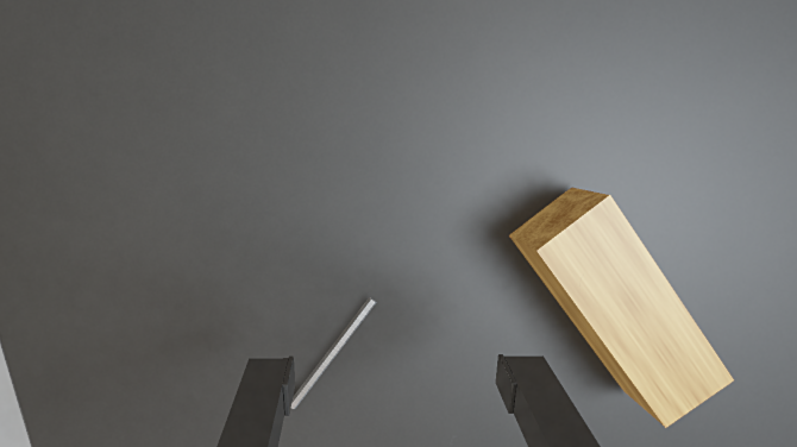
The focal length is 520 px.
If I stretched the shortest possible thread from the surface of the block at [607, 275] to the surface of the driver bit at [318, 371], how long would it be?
2.0 in.

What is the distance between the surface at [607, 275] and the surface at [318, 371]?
3.9 in.

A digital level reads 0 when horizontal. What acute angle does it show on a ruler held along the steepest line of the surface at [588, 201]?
90°.

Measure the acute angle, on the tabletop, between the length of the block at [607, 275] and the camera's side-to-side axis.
52°.

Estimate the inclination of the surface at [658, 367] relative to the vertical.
90°.

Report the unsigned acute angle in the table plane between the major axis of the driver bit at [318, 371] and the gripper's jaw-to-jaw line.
53°.

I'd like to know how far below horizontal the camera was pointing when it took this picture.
78°.

